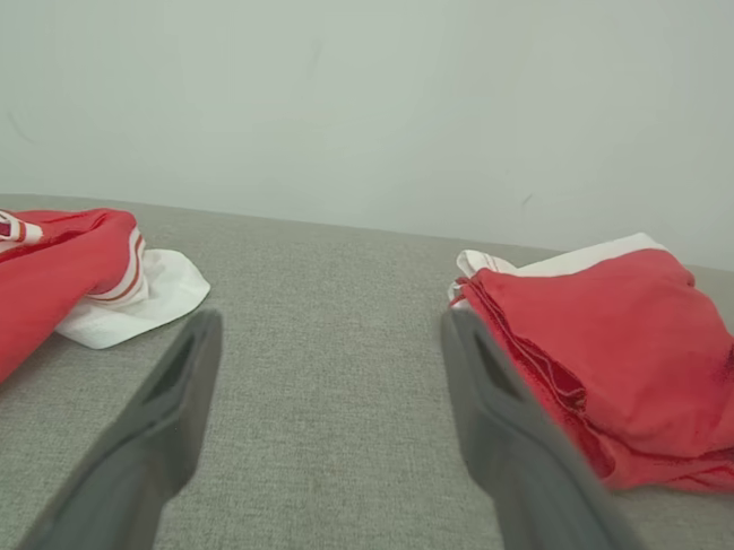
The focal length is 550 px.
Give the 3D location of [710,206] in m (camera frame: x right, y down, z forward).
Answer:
(0.414, -0.082, 0.694)

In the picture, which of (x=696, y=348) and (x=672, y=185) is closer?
(x=696, y=348)

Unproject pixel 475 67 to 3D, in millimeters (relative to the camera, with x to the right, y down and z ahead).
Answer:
(115, -220, 610)

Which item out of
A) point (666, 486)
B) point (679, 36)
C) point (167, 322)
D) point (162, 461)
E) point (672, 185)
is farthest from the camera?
point (672, 185)

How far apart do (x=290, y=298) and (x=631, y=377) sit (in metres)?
0.192

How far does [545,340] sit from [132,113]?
523 millimetres

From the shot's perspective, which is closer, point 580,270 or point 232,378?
point 232,378

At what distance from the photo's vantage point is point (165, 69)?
586mm

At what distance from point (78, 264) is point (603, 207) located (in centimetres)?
60.0

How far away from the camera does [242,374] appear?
273mm

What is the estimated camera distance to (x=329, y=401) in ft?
0.872

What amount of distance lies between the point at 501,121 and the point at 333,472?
50.6 centimetres

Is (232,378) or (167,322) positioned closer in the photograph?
(232,378)

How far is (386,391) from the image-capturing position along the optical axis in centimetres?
27.8

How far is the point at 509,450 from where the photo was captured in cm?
7.6

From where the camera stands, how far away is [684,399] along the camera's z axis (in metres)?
0.258

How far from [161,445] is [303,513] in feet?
0.507

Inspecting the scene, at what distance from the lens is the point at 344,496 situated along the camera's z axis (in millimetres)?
221

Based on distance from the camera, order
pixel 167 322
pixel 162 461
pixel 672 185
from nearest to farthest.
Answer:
pixel 162 461 → pixel 167 322 → pixel 672 185

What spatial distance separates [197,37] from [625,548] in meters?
0.619

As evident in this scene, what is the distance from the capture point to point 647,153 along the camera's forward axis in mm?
663

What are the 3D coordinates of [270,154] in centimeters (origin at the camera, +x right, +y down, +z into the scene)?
(-10.8, -13.7, 63.0)

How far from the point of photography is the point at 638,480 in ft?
0.755
